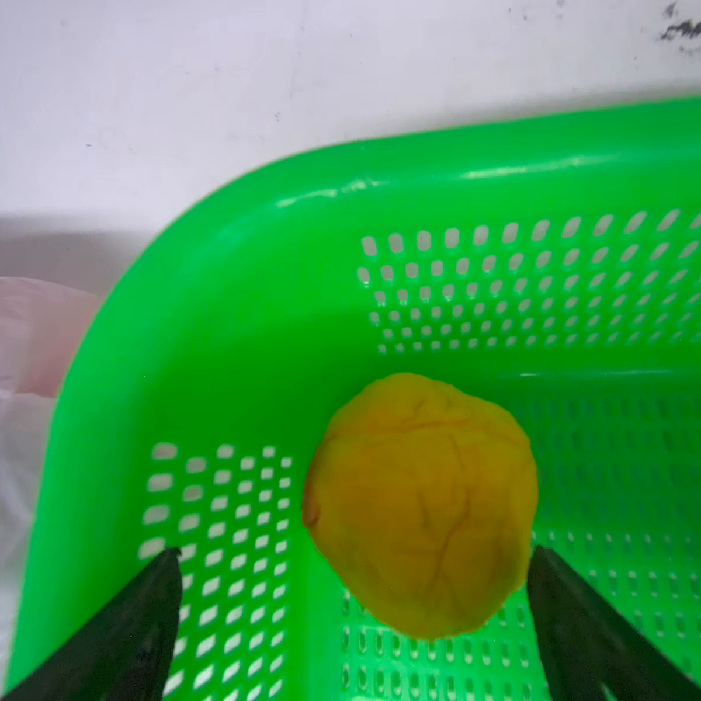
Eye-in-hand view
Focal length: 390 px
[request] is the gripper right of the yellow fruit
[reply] No
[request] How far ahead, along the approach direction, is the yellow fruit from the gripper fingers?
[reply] ~1.0 cm
